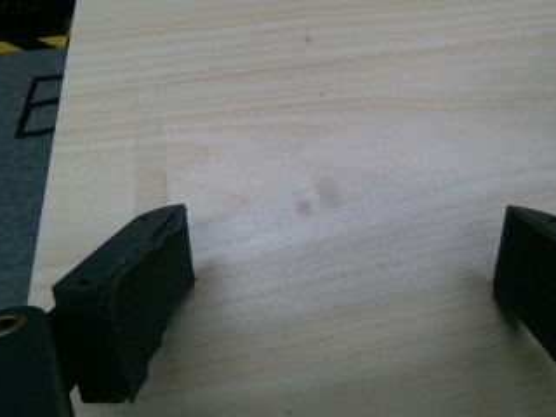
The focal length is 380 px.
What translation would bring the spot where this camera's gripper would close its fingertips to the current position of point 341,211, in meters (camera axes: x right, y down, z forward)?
(-0.001, -0.007, -0.002)

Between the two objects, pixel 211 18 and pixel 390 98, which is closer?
pixel 390 98

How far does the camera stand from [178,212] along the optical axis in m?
0.089

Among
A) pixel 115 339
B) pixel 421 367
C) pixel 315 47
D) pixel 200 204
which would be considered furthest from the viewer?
pixel 315 47

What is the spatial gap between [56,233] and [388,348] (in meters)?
0.096

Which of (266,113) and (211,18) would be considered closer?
(266,113)

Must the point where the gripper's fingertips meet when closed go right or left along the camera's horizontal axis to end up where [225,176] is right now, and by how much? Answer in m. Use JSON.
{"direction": "left", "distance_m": 0.036}

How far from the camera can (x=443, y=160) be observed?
11.4cm

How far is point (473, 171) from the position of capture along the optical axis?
0.362 feet

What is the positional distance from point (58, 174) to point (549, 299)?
134 mm

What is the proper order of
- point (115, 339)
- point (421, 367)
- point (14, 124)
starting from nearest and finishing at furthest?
point (115, 339) → point (421, 367) → point (14, 124)

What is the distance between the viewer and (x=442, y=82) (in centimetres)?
12.9

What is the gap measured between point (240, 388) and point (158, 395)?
0.063 feet

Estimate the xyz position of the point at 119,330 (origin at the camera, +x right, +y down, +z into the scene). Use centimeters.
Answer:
(-2.6, 2.0, 6.5)

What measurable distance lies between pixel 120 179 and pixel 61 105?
0.043 m

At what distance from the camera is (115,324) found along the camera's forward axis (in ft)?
0.209

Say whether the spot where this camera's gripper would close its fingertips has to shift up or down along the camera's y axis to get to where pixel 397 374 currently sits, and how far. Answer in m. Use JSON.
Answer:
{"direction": "down", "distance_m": 0.033}

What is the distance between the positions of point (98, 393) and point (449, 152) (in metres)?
0.109

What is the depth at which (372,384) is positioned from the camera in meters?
0.088

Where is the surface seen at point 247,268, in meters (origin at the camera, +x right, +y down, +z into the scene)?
(-0.008, 0.016, 0.104)

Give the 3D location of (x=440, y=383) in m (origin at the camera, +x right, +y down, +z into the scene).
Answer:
(0.039, 0.042, 0.086)

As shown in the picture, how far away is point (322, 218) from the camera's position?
0.358ft

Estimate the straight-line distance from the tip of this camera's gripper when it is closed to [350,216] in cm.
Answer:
0.6

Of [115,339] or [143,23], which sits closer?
[115,339]

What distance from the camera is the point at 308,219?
10.9 cm

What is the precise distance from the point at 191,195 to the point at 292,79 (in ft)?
0.183

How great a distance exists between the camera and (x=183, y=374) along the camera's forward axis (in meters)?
0.093
